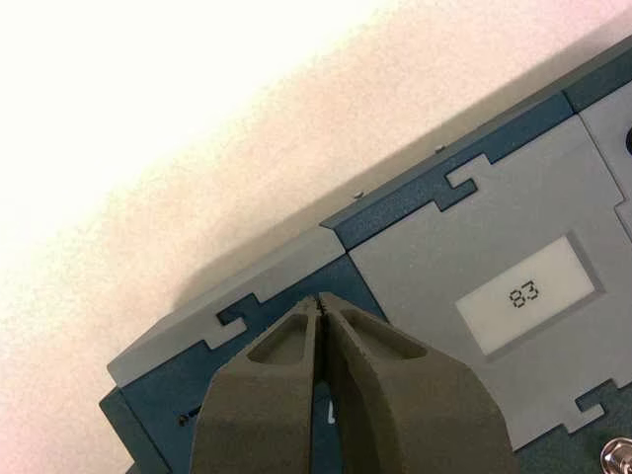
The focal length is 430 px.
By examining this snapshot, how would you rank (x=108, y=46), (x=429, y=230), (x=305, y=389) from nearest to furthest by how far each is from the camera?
(x=305, y=389) → (x=429, y=230) → (x=108, y=46)

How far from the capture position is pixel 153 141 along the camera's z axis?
0.683 ft

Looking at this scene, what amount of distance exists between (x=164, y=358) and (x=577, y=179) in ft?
0.543

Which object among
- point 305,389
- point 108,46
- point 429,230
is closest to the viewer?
point 305,389

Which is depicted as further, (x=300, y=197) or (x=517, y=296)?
(x=300, y=197)

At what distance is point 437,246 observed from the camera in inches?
6.31

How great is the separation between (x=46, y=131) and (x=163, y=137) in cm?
5.8

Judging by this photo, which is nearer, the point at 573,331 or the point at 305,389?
the point at 305,389

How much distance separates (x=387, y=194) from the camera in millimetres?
158

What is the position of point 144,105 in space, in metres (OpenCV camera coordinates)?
(-0.085, -0.065, 0.207)

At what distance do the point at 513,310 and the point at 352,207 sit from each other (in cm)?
7.2

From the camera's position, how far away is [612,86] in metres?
0.162

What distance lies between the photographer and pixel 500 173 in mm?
161

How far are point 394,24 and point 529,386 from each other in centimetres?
17.5

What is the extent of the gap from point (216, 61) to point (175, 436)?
6.67 inches

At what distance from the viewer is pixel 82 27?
0.666 ft

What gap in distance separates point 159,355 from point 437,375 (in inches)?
4.21

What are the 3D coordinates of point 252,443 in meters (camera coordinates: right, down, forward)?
(-0.010, 0.034, 0.069)

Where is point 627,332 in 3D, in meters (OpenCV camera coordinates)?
(0.117, 0.036, 0.167)

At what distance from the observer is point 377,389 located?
0.080 metres

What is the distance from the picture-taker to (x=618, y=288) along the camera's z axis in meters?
0.166

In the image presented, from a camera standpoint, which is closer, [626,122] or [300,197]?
[626,122]

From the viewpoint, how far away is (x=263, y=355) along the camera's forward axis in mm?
93
